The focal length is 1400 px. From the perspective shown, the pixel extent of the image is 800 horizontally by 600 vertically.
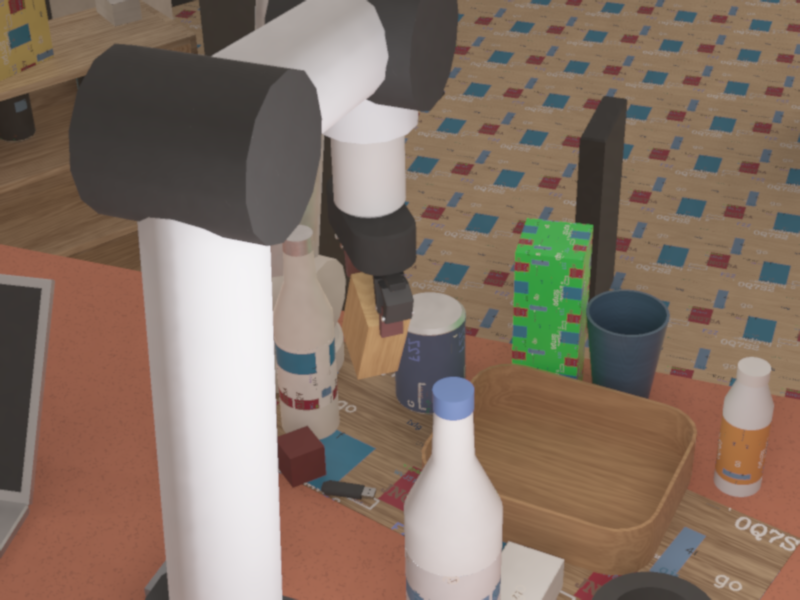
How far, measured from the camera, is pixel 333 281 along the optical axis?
1485 mm

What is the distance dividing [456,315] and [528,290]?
81 millimetres

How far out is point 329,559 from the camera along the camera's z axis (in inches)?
51.03

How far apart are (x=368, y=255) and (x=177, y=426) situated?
24.9cm

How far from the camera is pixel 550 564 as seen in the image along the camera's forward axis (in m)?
1.23

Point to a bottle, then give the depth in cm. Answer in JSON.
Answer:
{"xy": [305, 342], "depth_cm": 136.4}

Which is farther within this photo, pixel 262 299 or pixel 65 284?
pixel 65 284

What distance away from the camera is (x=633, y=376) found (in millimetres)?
1432

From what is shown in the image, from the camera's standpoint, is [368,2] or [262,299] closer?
[262,299]

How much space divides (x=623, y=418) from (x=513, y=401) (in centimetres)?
12.0

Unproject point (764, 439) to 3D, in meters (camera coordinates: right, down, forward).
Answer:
(0.344, 0.131, 1.320)

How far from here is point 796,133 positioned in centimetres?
386.2

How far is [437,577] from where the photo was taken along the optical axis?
1073 millimetres

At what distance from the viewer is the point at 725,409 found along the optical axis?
131.8cm

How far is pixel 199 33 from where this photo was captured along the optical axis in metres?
4.51

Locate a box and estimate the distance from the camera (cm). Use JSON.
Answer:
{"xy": [551, 296], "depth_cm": 138.8}

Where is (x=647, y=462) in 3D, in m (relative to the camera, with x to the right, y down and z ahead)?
(0.246, 0.161, 1.391)

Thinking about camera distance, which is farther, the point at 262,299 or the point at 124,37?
the point at 124,37

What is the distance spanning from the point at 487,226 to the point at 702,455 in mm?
2115
